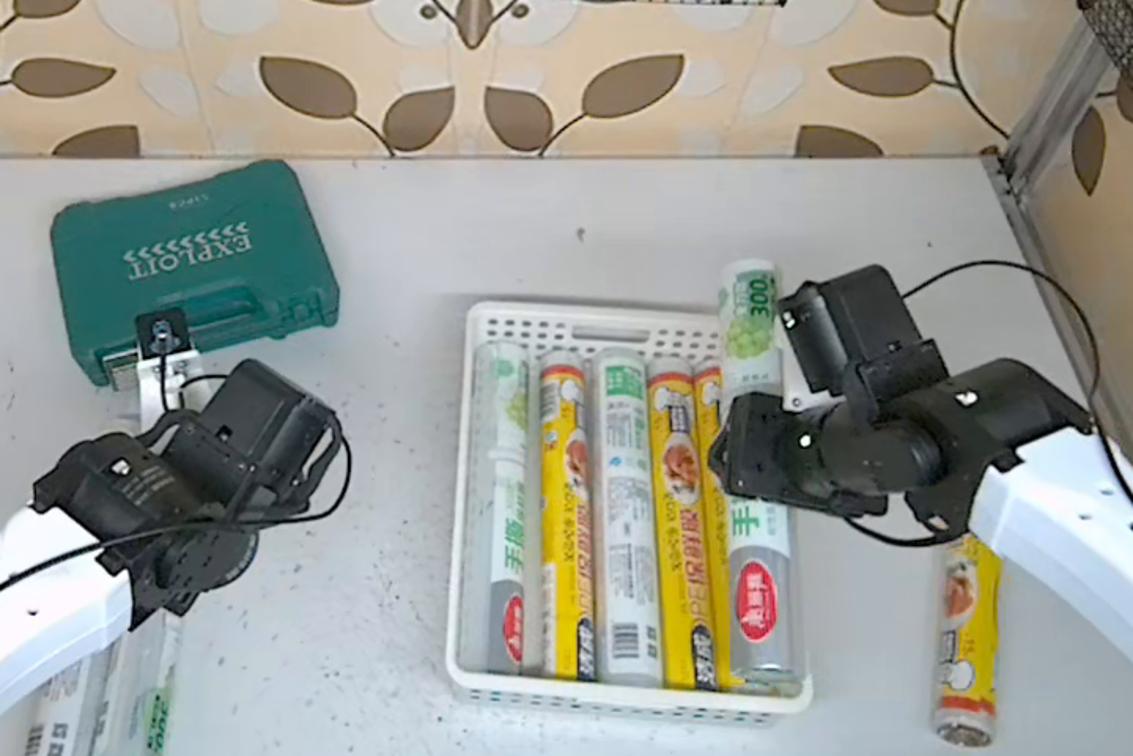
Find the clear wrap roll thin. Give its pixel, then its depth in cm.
(136, 673), 84.7 cm
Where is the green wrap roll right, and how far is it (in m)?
(765, 615), 0.748 m
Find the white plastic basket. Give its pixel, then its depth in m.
(611, 322), 1.002 m
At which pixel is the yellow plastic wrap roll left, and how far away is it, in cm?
(568, 408), 99.3 cm
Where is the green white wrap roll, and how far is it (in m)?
(628, 421), 0.975 m
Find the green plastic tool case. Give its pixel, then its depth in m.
(236, 254), 1.082 m
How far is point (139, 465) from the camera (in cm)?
56.1
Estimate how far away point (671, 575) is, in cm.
90.1
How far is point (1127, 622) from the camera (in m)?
0.499
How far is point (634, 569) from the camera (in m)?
0.890
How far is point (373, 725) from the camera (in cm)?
86.8
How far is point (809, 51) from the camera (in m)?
1.145
